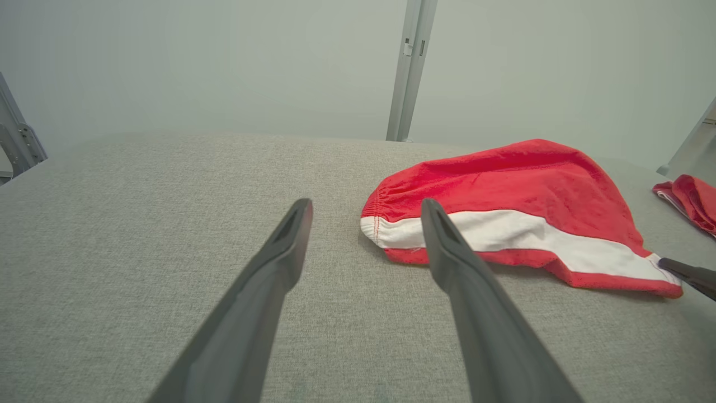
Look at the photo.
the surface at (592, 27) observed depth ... 26in
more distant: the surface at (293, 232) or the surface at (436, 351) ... The surface at (436, 351)
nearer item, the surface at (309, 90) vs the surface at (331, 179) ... The surface at (331, 179)
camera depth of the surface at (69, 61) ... 24in
